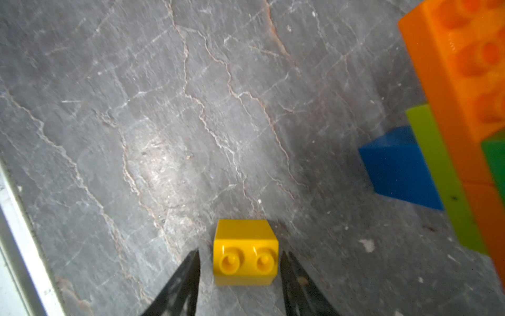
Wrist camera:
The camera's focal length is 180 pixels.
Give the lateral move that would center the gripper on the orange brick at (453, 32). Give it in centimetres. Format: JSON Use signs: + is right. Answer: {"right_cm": 6.8}
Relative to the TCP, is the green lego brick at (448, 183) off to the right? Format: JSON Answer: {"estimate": true}
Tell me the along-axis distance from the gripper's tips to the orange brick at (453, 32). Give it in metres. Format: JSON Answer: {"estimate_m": 0.007}
